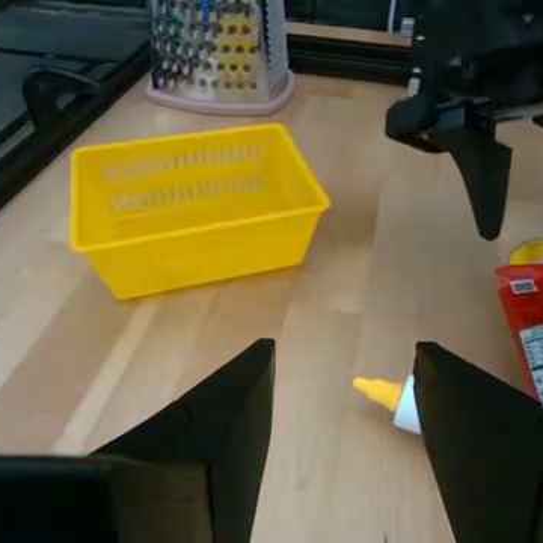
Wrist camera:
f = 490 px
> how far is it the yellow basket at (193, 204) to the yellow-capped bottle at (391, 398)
8.7 inches
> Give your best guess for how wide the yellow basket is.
6.0 inches
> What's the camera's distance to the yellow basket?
15.0 inches
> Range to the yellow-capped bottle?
9.6 inches
